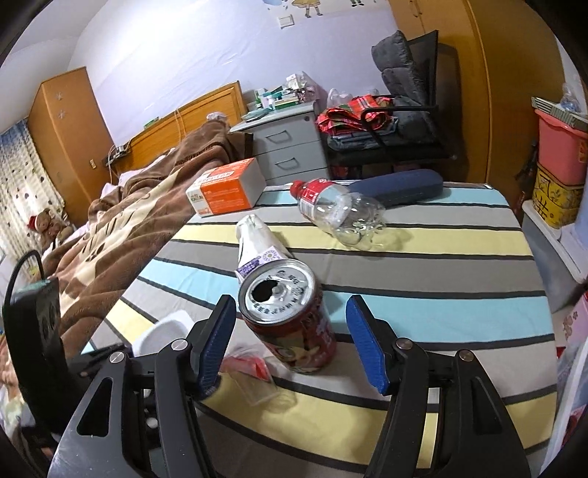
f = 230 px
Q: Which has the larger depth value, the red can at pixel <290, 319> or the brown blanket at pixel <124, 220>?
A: the brown blanket
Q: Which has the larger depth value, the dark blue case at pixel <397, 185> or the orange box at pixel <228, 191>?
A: the orange box
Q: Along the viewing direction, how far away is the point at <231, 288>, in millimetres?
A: 257 mm
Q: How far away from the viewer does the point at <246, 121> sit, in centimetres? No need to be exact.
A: 96 cm
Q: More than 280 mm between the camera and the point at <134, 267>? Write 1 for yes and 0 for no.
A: 1
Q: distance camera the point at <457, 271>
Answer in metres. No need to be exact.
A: 0.18 m
